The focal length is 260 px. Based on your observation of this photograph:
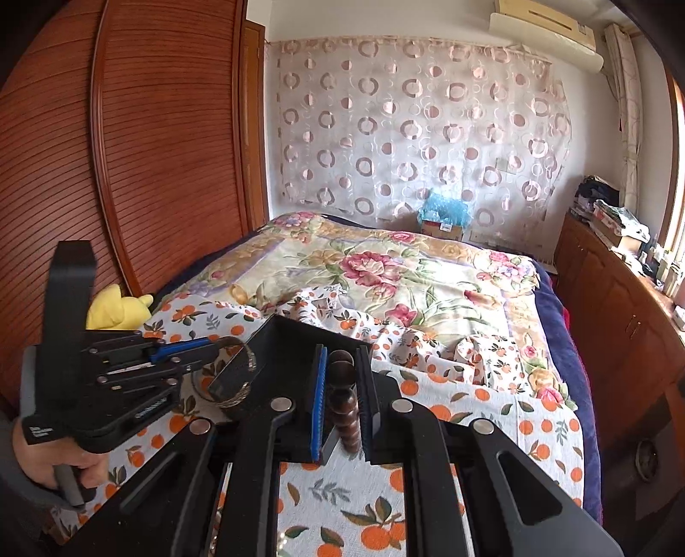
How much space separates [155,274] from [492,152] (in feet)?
6.78

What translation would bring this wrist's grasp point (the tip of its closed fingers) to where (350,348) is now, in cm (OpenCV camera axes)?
(0.9, 2.7, 15.1)

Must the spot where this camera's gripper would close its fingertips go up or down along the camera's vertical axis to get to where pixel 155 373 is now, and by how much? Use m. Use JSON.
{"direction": "down", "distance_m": 0.019}

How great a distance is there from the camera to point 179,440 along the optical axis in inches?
2.27

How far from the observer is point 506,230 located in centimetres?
164.5

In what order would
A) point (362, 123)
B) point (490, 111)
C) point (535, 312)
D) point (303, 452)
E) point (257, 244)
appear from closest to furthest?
point (303, 452) → point (535, 312) → point (257, 244) → point (490, 111) → point (362, 123)

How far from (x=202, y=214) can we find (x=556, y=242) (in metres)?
2.33

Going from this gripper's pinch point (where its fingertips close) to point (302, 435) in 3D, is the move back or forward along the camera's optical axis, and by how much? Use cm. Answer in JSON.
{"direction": "back", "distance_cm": 6.0}

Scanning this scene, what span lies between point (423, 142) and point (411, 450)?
196.2 cm

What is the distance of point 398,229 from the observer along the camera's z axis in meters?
2.01

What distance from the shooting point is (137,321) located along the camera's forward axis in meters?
0.55

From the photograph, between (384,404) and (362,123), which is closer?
(384,404)

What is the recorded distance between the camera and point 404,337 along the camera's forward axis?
71.8 cm

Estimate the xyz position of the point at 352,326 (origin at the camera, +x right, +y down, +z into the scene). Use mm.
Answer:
(31, 104, 730)

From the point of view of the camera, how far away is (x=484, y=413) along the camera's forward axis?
0.814ft

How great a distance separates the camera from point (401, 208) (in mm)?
1927

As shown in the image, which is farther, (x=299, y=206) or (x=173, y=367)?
(x=299, y=206)

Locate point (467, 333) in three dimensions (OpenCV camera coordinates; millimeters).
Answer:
(390, 136, 742)

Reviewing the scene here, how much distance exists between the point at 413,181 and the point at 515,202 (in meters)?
0.79

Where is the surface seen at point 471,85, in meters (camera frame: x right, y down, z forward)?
(0.884, -1.373, 1.222)

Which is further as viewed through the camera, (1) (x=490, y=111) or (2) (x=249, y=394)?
(1) (x=490, y=111)

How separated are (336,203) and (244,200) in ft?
3.27

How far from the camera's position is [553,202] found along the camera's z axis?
1382 millimetres

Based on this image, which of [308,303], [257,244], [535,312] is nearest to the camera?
[308,303]

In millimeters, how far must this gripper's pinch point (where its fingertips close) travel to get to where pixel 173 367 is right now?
124

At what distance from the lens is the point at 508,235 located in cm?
164.9

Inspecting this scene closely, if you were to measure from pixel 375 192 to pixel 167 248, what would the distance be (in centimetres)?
153.2
